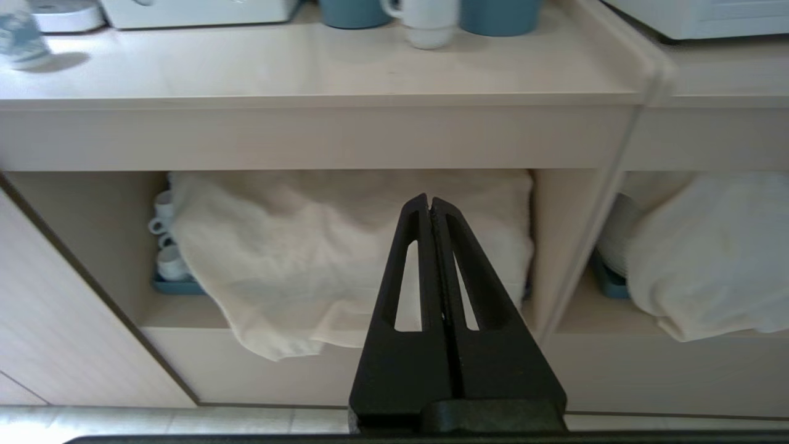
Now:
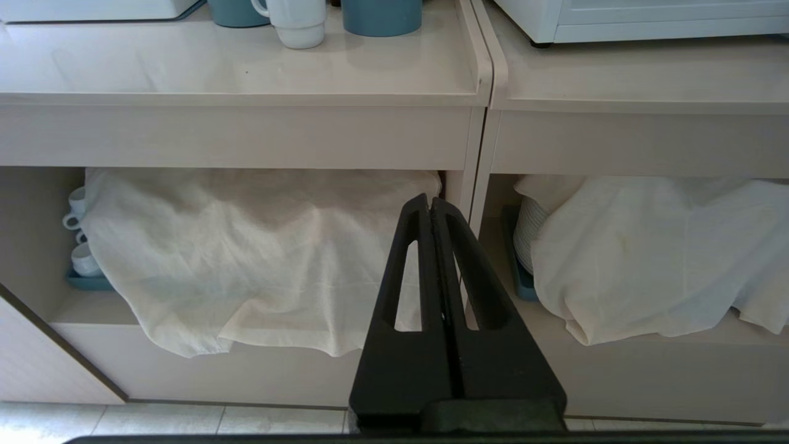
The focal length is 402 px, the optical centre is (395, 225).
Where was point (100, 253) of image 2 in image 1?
[191, 257]
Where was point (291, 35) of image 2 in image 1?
[423, 35]
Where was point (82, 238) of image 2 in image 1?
[167, 242]
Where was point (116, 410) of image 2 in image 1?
[185, 414]
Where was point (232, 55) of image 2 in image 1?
[364, 56]
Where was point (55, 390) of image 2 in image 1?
[130, 393]
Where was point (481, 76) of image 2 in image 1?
[649, 73]
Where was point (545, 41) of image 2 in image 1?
[684, 38]
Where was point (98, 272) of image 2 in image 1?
[185, 276]
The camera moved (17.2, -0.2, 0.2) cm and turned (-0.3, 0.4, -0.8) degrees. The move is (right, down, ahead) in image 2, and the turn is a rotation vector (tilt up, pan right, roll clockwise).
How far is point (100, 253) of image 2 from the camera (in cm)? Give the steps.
In image 1: (191, 257)
Lens distortion: small
Corrected for the turn = (191, 257) rotated by (0.3, -0.4, 0.8) degrees = (187, 252)
Parallax in x = 187 − 100 = 87 px
Pixels from centre = 187 − 395 = -208 px
Depth = (focal length × move right − pixels from centre × move ahead) / parallax = (402 × 17.2 − (-208) × 0.2) / 87 = (6914.4 − (-41.6)) / 87 = 6956 / 87 = 80.0 cm
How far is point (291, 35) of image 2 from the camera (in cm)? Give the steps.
In image 1: (423, 35)
Lens distortion: small
Corrected for the turn = (423, 35) rotated by (0.3, -0.4, 0.8) degrees = (423, 33)
Parallax in x = 423 − 291 = 132 px
Pixels from centre = 423 − 395 = 28 px
Depth = (focal length × move right − pixels from centre × move ahead) / parallax = (402 × 17.2 − 28 × 0.2) / 132 = (6914.4 − 5.6) / 132 = 6908.8 / 132 = 52.3 cm
